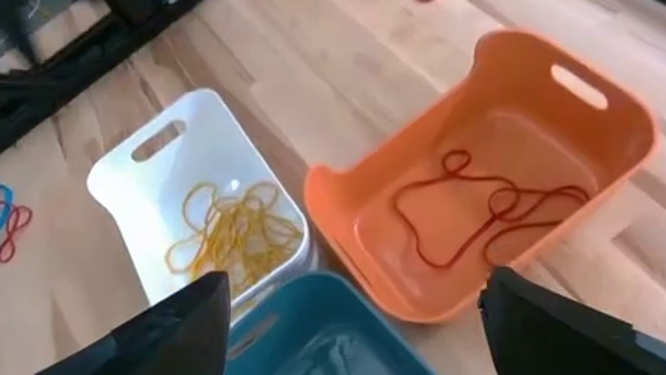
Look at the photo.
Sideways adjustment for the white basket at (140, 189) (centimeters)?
Left 17.8 cm.
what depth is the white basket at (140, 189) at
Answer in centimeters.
46.5 cm.
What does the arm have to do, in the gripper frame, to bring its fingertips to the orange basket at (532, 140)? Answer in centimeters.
Right 16.1 cm, down 3.2 cm, forward 28.9 cm.
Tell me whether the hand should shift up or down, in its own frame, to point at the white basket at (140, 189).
Down.
